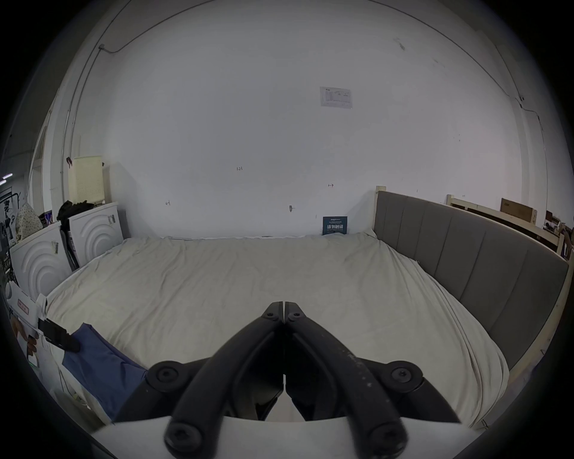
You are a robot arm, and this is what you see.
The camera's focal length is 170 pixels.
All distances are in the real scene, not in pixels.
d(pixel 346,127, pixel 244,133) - 68.2 centimetres.
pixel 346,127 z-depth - 97.0 centimetres.
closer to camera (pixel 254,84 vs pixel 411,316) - Pixel 411,316.
